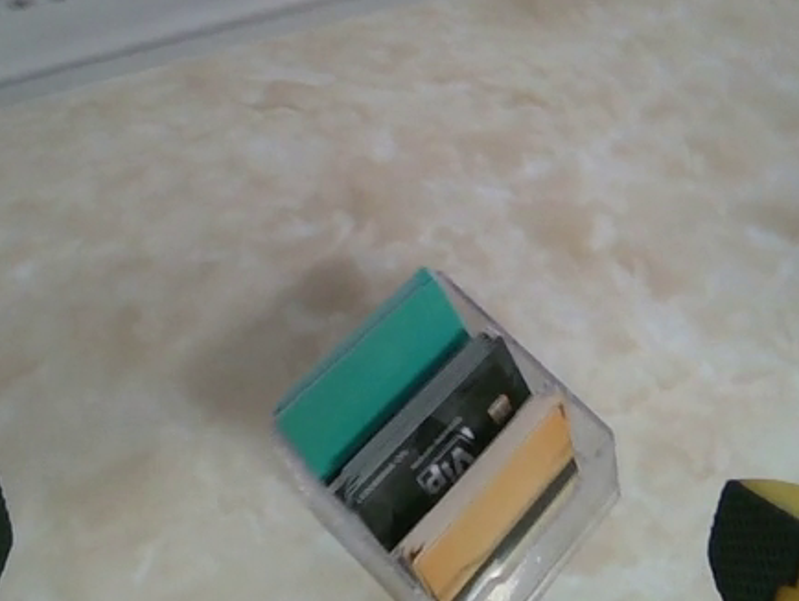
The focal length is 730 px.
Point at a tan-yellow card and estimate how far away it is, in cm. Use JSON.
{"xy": [488, 507], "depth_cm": 28.0}
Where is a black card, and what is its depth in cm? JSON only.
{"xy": [442, 443], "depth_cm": 28.9}
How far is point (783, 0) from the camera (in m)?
0.505
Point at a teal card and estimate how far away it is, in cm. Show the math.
Location: (374, 373)
Opposite edges: (295, 451), (448, 298)
Size in the image = sqrt((448 - 295)^2 + (451 - 298)^2) = 216 px
Real size ≈ 9.0 cm
Depth = focal length * real size / size in the image = 730 * 9.0 / 216 = 30.4 cm
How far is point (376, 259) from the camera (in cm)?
40.0
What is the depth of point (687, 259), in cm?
39.4
